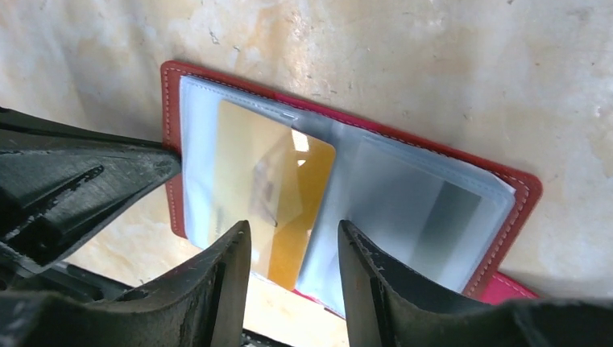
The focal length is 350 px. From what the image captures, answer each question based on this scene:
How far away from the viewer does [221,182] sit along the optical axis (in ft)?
0.550

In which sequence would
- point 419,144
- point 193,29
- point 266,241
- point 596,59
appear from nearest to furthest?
point 596,59, point 419,144, point 193,29, point 266,241

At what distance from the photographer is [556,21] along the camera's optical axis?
3.77 inches

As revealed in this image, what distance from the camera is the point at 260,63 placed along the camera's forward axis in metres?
0.142

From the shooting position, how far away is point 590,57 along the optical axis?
0.096 meters

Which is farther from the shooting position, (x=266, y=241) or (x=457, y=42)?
(x=266, y=241)

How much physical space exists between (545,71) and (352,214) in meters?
0.082

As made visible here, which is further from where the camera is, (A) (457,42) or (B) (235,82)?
(B) (235,82)

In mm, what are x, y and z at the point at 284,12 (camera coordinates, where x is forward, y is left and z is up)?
(129, 8, 59)

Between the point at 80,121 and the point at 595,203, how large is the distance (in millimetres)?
258

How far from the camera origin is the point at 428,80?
4.59 inches

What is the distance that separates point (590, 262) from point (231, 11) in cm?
15.9

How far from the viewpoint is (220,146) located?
0.159 m

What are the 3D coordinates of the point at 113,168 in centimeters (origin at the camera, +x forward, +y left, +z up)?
(16.3, 9.1, 0.2)

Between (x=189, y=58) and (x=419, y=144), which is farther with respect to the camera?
(x=189, y=58)

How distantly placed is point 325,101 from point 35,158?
0.125 m

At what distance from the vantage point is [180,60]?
0.523ft

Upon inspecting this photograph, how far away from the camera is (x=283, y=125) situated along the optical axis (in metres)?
0.141

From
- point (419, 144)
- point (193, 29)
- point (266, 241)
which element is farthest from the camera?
point (266, 241)

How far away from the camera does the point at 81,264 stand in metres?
0.301

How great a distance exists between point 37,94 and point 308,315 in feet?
0.723

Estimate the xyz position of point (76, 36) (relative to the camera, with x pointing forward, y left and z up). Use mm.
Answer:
(184, 122, 73)

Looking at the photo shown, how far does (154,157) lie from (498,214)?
0.149 metres
